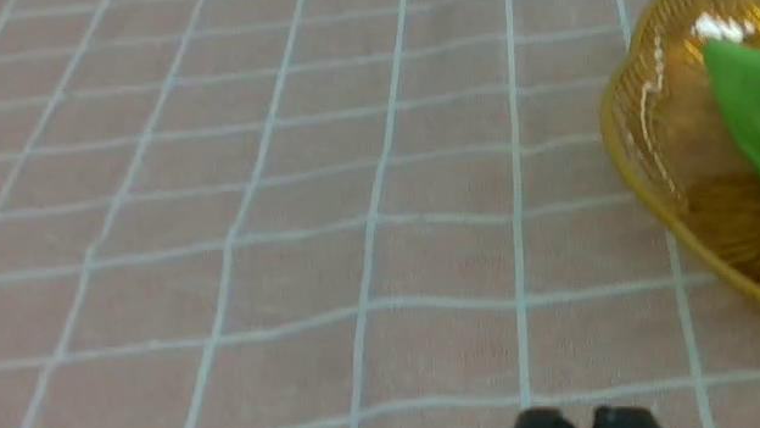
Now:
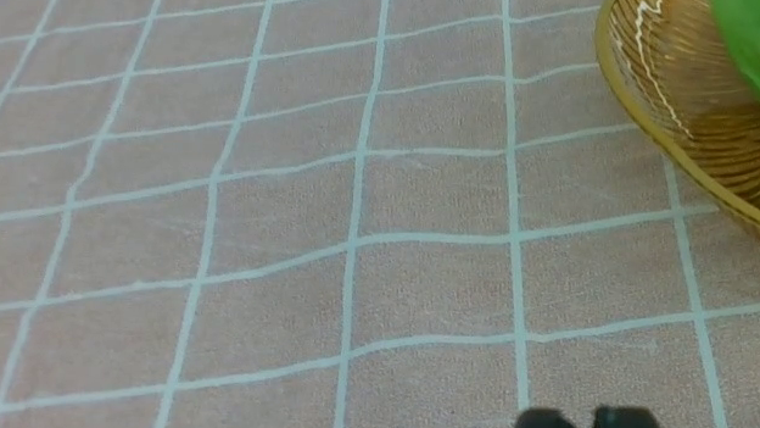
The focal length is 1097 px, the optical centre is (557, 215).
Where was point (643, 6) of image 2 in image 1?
[647, 85]
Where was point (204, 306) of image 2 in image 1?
[217, 365]
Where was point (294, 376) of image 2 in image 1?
out of view
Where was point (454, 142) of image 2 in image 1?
[463, 208]
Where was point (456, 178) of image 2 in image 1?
[464, 244]
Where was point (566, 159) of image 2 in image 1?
[572, 226]
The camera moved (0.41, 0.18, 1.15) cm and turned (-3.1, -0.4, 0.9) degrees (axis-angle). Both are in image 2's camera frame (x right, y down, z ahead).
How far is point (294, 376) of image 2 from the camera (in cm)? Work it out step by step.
Same point in image 1: out of view, so can't triangulate
Depth ≈ 28.8 cm
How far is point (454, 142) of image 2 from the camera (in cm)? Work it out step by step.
Same point in image 1: (463, 208)
Lens distortion: small
With the camera's turn undone = (463, 208) rotated by (3.1, 0.4, -0.9) degrees = (470, 150)
Disparity in x = 470 - 454 = 16 px
Pixels from centre = 470 - 557 = -87 px
Depth = (focal length * move right - pixels from centre * move ahead) / disparity = (1097 * 0.41 - (-87) * 1.15) / 16 = (449.77 - (-100.05)) / 16 = 549.82 / 16 = 34.4 cm
